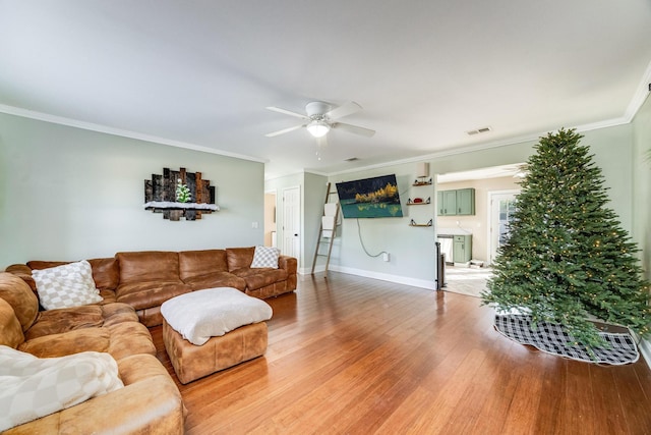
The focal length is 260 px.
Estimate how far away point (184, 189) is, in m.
4.066
